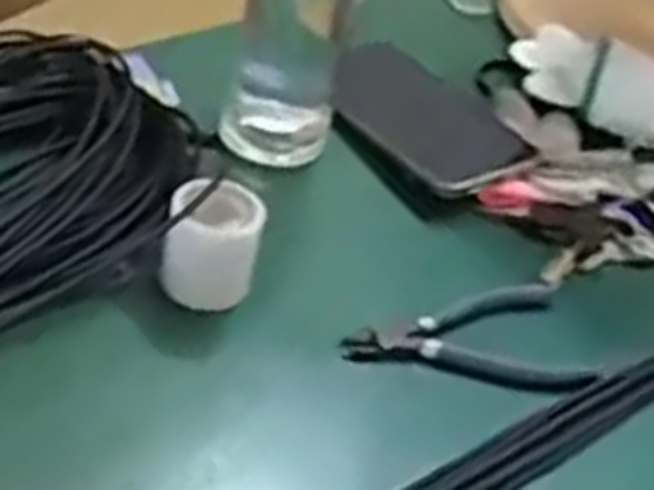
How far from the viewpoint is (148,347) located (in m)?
0.672

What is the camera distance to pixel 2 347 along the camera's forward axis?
629mm

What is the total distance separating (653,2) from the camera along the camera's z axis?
0.986m

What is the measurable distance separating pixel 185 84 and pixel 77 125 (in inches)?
4.29

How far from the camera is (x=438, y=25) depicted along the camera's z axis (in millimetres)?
1004

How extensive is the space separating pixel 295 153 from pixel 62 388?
24.7cm

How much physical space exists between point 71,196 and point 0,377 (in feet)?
0.370

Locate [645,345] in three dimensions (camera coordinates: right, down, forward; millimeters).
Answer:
(167, 55, 758)

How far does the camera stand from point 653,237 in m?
0.814

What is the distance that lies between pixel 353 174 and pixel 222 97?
0.091m

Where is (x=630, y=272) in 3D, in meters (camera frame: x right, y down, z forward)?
(0.167, 0.017, 0.800)

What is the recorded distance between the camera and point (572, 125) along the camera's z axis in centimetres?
87.8

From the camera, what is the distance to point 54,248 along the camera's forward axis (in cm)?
67.5

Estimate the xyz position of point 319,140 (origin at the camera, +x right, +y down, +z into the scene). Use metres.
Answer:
(-0.007, -0.063, 0.813)

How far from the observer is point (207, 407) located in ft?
2.167

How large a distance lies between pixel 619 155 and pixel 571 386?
0.606ft

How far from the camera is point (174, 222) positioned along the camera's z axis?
26.25 inches
